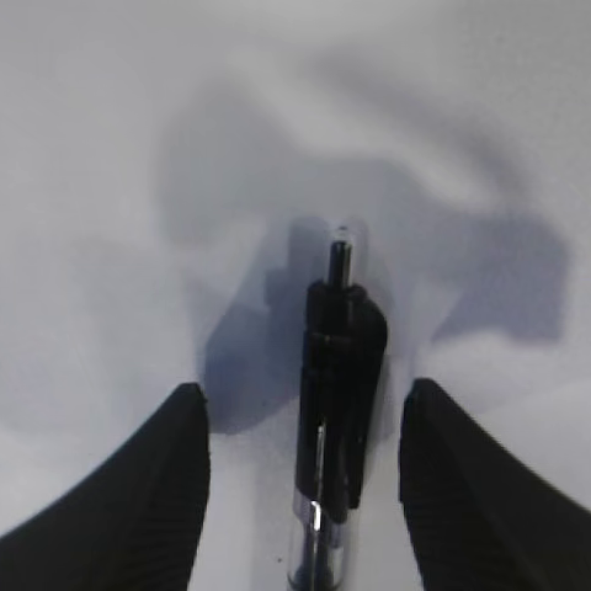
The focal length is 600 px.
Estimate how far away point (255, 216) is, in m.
0.12
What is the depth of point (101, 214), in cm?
11.6
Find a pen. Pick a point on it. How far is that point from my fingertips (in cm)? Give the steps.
Where the fingertips would meet: at (300, 399), depth ~ 12.1 cm
Pen: at (346, 325), depth ~ 11.3 cm
Ahead = object depth - fingertip depth = 11.3 - 12.1 = -0.8 cm
Right of the fingertips ~ 0.9 cm
Down from the fingertips ~ -1.5 cm
Distance = sqrt(ahead**2 + right**2 + down**2) = sqrt((-0.8)**2 + 0.9**2 + (-1.5)**2) = 1.9 cm
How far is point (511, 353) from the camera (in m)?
0.12
